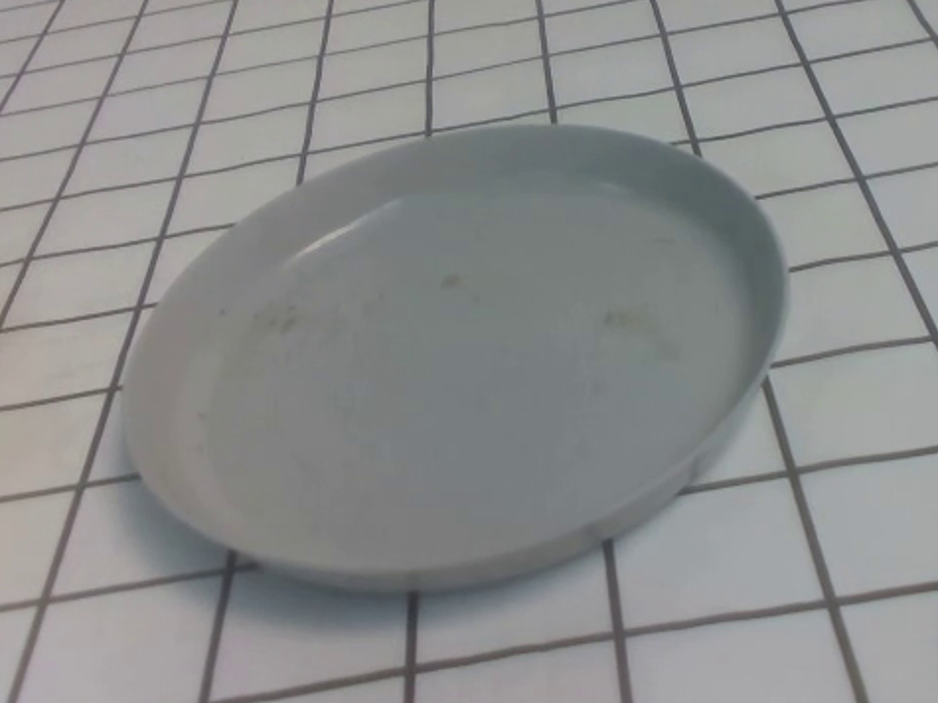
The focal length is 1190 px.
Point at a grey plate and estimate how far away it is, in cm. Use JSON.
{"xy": [459, 358], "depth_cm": 37.0}
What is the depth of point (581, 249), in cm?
40.1
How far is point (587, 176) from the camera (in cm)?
42.3
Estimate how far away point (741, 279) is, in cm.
36.8
